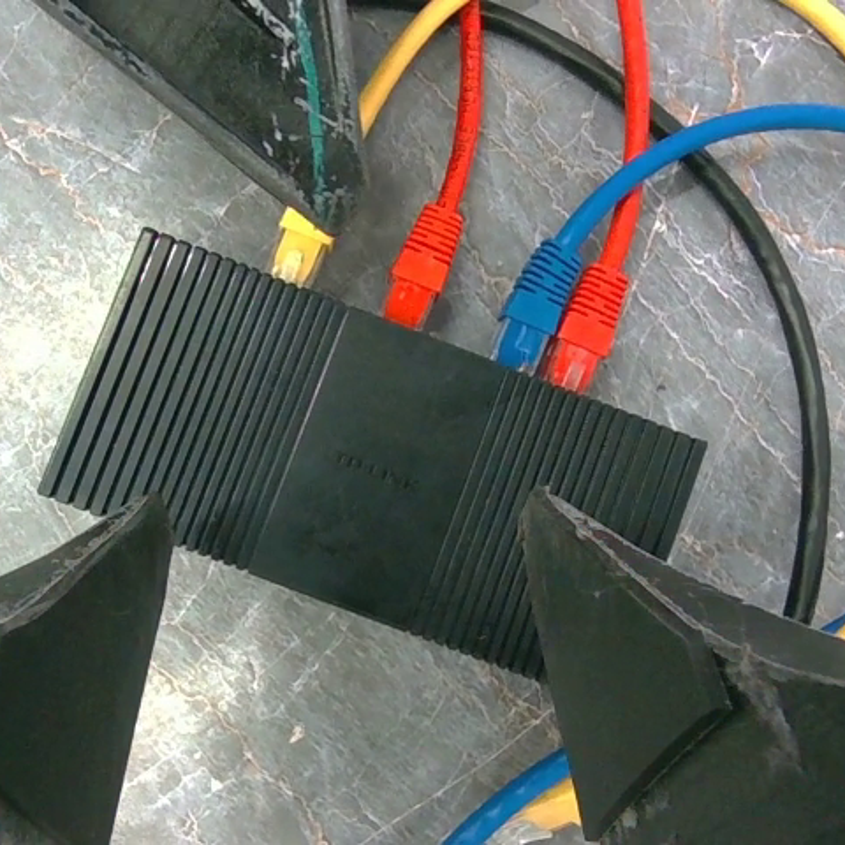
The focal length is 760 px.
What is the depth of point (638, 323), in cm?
20.4
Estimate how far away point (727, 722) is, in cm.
7.3
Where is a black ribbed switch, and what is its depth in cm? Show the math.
Position in the image: (368, 458)
Edge pixels: (322, 601), (424, 335)
Apparent span = sqrt((424 - 322)^2 + (601 - 335)^2) = 285 px
True span ≈ 6.5 cm
Distance = focal length * true span / apparent span = 760 * 6.5 / 285 = 17.3 cm
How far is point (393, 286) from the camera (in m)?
0.188
